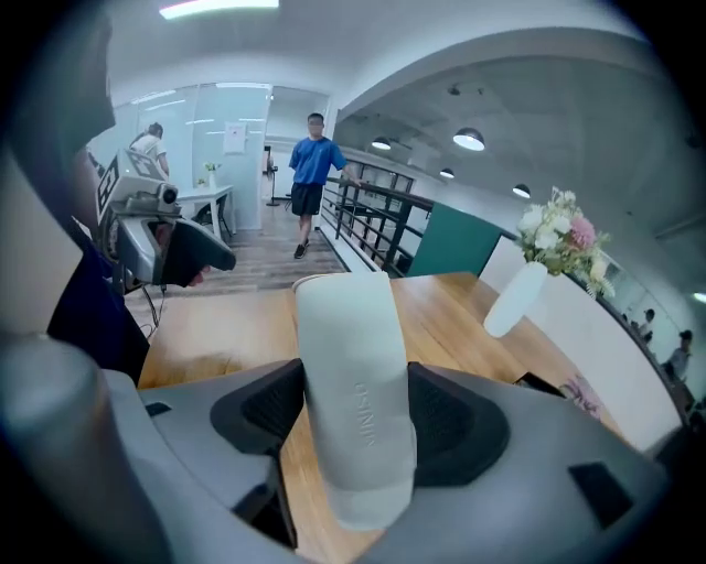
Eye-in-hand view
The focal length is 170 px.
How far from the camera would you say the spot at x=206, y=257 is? 6.5 in.
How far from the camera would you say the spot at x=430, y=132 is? 134.6 in.
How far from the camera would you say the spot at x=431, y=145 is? 151.9 in.
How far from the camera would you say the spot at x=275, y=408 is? 2.5 in.
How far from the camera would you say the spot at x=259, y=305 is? 11.7 in.
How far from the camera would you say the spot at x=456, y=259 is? 30.0 in.
